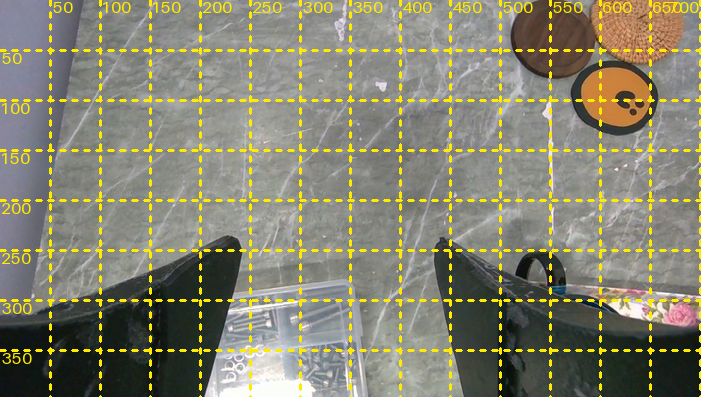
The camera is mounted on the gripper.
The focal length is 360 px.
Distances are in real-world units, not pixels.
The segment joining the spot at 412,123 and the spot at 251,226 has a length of 7.6 inches.
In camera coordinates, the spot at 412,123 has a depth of 14.5 inches.
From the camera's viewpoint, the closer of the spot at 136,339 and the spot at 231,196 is the spot at 136,339.
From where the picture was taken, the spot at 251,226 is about 13.8 inches away.
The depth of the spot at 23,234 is 13.4 inches.
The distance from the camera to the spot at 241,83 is 14.6 inches.
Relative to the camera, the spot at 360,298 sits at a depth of 13.6 inches.
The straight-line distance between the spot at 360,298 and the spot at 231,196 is 6.4 inches.
